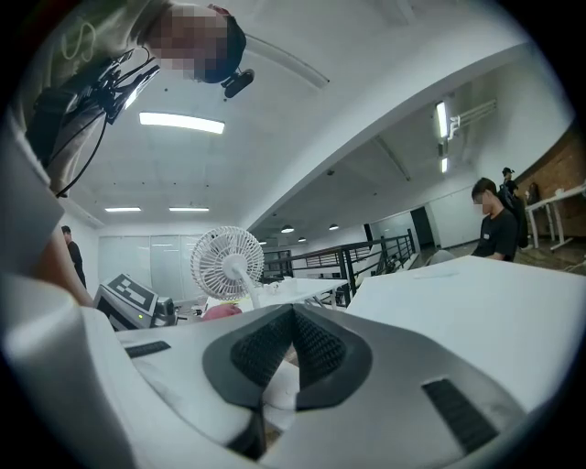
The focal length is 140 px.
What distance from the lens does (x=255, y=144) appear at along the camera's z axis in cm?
280.9

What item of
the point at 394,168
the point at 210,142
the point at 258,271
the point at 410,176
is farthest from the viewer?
the point at 410,176

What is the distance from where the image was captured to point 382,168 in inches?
149.34

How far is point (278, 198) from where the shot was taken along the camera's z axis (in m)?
2.666

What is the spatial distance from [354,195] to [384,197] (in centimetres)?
150.2

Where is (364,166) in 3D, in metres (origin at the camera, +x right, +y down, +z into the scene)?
(2.223, -2.019, 3.688)

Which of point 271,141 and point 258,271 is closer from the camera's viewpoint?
point 258,271

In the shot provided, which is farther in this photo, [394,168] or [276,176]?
[394,168]

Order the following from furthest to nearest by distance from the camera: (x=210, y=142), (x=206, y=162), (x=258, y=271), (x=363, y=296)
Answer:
(x=206, y=162), (x=210, y=142), (x=363, y=296), (x=258, y=271)

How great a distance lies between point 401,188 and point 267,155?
17.748 feet

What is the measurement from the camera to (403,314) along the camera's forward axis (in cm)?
24.7

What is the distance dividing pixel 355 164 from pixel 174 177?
5.309 metres

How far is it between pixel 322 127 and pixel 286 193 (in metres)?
1.249

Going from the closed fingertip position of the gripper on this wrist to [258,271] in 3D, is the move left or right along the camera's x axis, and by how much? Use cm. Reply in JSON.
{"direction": "left", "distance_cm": 6.2}

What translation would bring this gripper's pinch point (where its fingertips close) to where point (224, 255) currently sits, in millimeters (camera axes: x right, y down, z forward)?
(-114, -12, 123)

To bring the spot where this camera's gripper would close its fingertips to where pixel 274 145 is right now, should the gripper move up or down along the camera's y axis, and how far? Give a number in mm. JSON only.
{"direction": "up", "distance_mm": 1971}

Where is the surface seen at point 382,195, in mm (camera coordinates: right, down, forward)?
(3954, -1609, 5306)

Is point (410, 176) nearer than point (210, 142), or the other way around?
point (210, 142)

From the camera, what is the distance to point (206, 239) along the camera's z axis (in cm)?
22.6

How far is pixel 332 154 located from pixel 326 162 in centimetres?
16.2

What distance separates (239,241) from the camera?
0.253 m

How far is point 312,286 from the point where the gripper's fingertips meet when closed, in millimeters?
793

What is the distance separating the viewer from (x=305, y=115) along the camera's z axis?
1.894 meters

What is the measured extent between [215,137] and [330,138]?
2.435 meters

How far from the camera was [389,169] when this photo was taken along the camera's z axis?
3.866 meters

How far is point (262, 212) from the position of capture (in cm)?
334.7

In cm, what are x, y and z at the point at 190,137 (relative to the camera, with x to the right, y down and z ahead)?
(-214.9, -200.3, 217.5)
